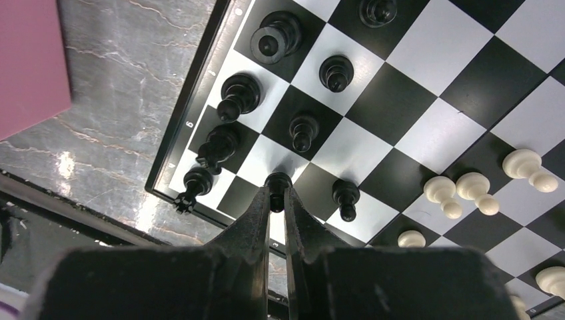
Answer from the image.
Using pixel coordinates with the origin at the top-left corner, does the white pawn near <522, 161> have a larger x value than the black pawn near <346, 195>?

yes

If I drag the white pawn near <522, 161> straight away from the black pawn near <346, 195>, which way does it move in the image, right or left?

right

